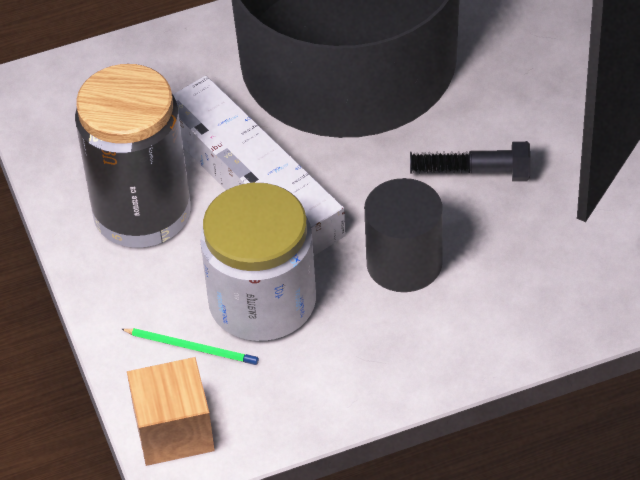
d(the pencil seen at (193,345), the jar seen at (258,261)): 11 centimeters
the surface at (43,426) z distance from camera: 270 centimeters
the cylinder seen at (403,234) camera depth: 182 centimeters
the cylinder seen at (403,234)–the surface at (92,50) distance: 40 centimeters
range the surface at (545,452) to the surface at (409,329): 84 centimeters
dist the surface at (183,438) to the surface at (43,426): 97 centimeters
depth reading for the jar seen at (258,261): 176 centimeters
